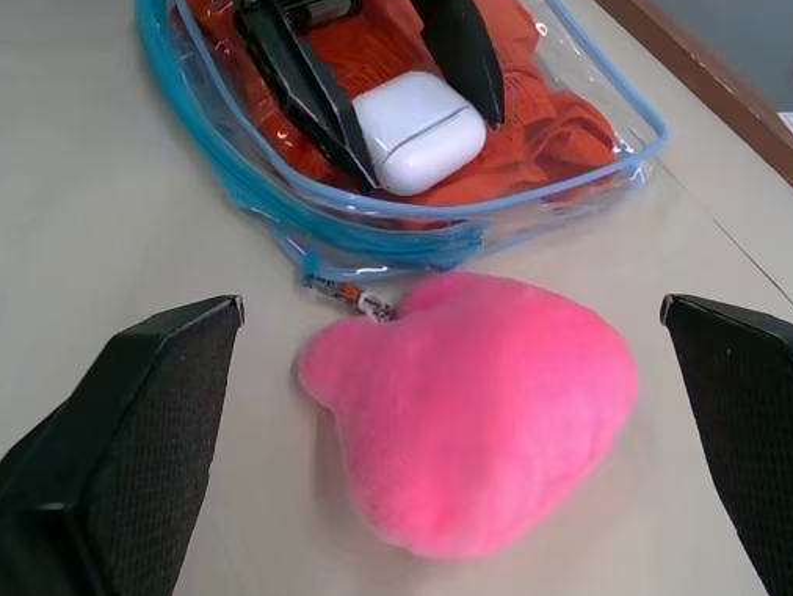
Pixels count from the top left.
Question: Would you mind estimating how wide the pink plush charm is?
Answer: 8.6 cm

